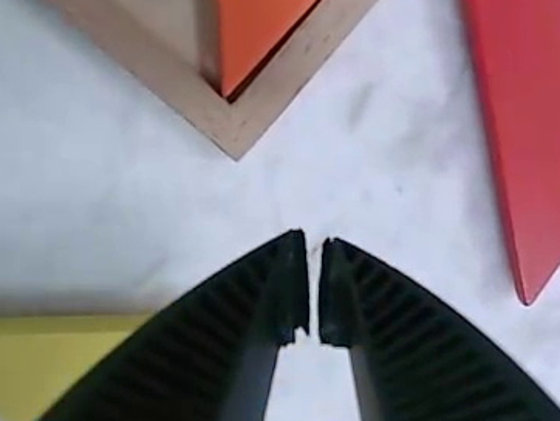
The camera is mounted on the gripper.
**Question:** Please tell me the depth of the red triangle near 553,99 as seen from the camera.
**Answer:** approx. 16.1 cm

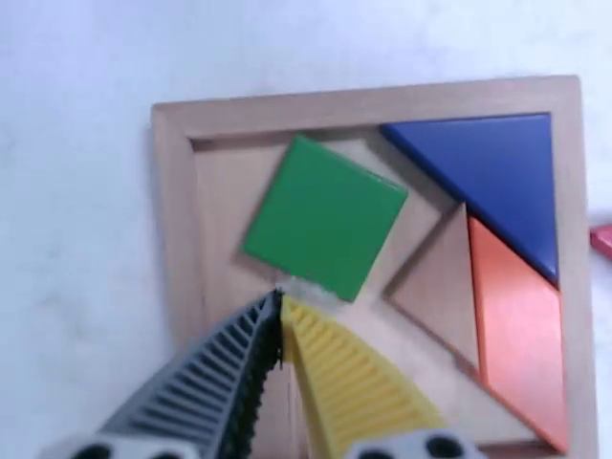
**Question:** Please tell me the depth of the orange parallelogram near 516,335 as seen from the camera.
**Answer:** approx. 12.5 cm

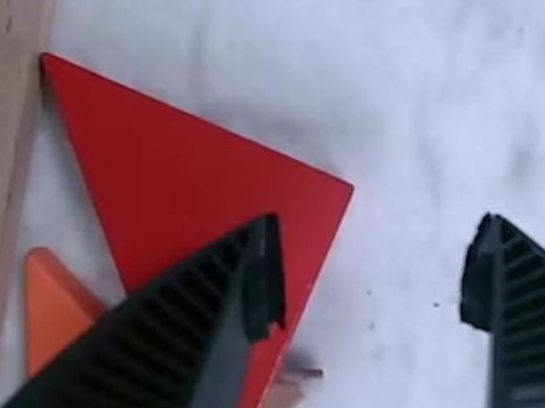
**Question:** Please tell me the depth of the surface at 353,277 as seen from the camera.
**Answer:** approx. 16.3 cm

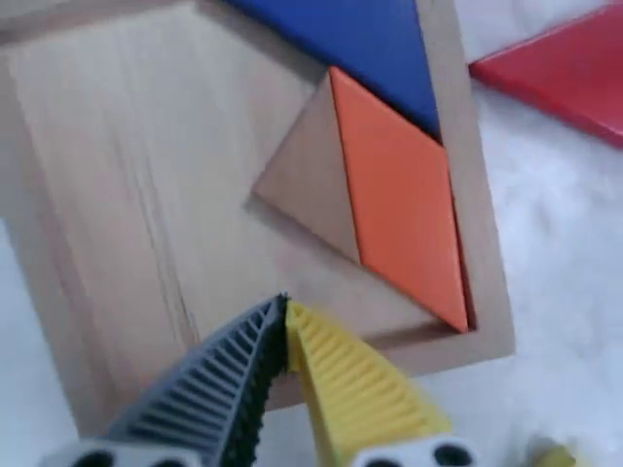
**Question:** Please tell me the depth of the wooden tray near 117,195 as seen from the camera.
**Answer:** approx. 11.9 cm

